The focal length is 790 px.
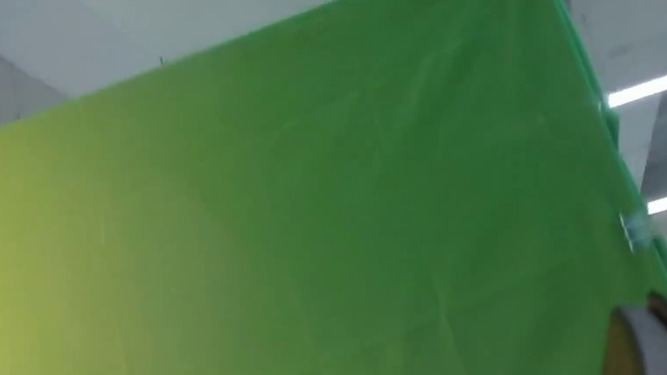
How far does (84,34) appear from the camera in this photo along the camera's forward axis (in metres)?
1.647

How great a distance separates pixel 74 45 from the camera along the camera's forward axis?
5.519ft

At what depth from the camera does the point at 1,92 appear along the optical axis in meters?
1.751

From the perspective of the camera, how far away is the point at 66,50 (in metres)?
1.692
